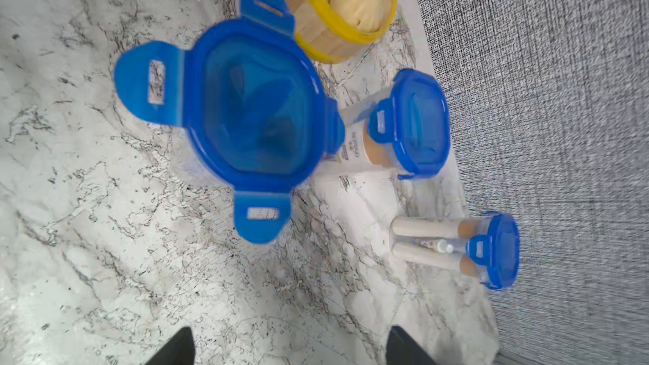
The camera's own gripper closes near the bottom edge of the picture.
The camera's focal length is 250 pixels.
Query: Could you tell me the side and height adjustment to line the gripper up with the white bottle at column 356, row 151?
Options: 59 mm left and 15 mm up | 59 mm right and 15 mm up
Result: 59 mm right and 15 mm up
Query: From the tips of the fingers, how far forward along the approach axis is the white bottle at column 356, row 151?
Options: 294 mm | 481 mm | 180 mm | 787 mm
Result: 180 mm
